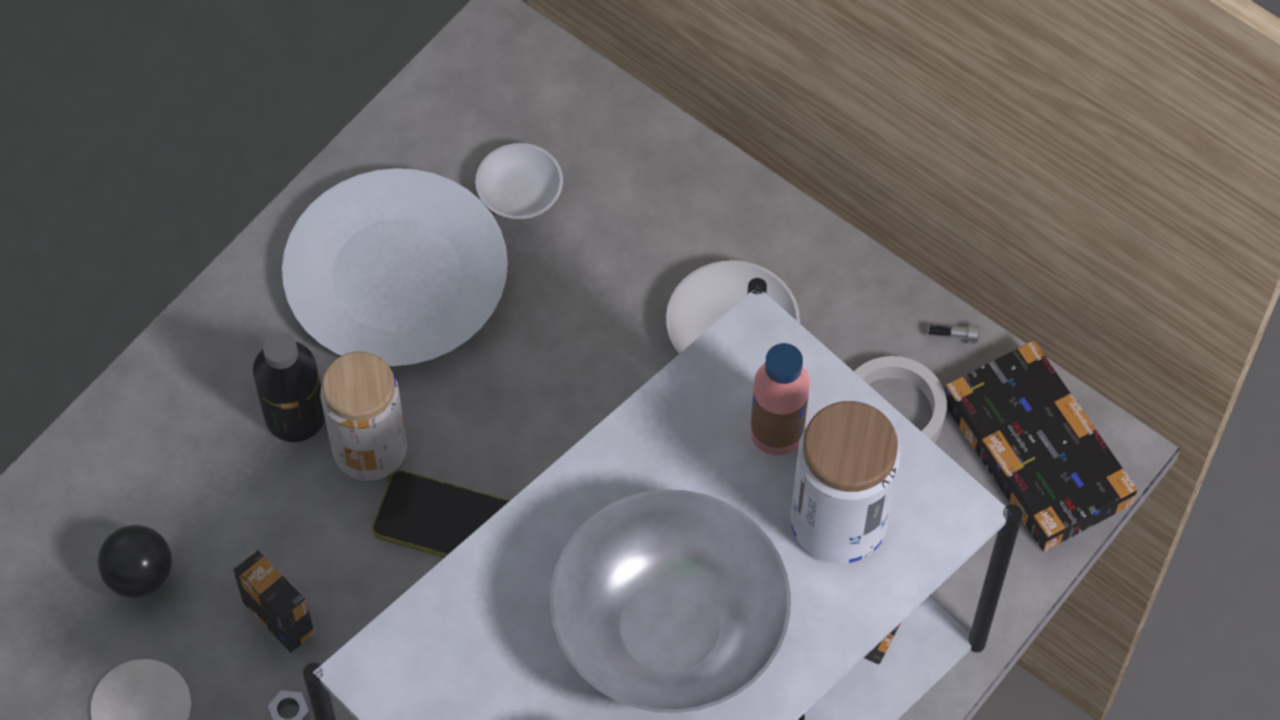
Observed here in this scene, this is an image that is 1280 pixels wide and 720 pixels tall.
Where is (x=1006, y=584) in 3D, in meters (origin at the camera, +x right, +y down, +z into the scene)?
(0.335, 0.205, 2.726)

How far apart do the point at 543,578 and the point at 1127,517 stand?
63.8 centimetres

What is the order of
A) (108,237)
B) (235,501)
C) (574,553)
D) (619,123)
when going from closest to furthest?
(574,553) → (235,501) → (619,123) → (108,237)

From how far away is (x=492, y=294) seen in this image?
2839 mm

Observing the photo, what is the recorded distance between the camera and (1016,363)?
9.143 ft

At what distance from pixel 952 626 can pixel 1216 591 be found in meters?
1.053

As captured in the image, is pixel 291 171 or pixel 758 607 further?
pixel 291 171

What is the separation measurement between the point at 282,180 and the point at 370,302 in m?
1.104

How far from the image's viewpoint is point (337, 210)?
2.886 meters

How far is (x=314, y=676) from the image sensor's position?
7.790 feet

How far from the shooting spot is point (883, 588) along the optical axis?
2410 mm

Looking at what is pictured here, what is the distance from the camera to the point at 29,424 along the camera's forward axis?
375.8cm

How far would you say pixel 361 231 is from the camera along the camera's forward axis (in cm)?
288.8

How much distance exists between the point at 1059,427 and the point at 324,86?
153.4 cm

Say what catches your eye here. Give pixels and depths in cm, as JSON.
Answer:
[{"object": "bottle", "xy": [780, 400], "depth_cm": 237.8}, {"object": "bolt", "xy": [956, 332], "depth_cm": 282.7}]

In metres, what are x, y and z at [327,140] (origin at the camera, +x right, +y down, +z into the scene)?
(-0.414, -0.291, 3.949)

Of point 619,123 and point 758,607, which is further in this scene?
point 619,123

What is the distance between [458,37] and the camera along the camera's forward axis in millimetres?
2994
